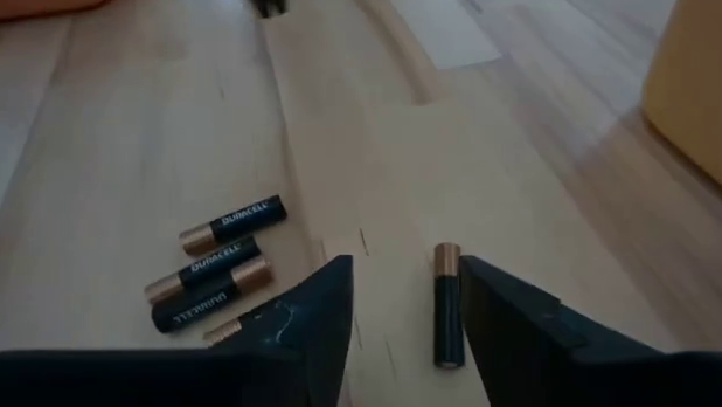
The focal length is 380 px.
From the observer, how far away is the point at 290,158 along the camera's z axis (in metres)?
0.186

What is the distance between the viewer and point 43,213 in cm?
17.6

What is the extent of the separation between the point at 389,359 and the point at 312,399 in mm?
67

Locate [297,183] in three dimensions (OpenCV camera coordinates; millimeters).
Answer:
(-29, -9, 176)

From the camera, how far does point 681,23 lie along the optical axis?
0.150 meters

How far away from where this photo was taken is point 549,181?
16.7cm

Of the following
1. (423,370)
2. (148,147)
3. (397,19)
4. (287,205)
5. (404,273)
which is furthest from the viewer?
(397,19)

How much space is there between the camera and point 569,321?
0.218 feet

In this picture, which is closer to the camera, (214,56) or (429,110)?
(429,110)

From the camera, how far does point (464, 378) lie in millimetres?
122

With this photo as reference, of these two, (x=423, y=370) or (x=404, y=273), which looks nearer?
(x=423, y=370)

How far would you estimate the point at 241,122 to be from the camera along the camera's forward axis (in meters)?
0.204

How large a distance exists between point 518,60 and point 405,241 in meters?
0.141

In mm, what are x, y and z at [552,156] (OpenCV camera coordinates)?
(89, -22, 176)

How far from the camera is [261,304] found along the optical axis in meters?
0.142

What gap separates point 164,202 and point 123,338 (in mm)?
62

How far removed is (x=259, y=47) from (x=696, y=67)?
22.7 cm

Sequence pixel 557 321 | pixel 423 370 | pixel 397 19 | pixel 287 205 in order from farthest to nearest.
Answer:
pixel 397 19 → pixel 287 205 → pixel 423 370 → pixel 557 321

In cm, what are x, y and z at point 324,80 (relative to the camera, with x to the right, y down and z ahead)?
(-2.1, -7.1, 22.2)

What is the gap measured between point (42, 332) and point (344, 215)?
12.1 centimetres

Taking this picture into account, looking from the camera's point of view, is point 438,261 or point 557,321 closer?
point 557,321

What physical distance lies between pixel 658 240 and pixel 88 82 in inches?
12.31

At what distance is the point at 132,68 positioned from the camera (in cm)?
24.3
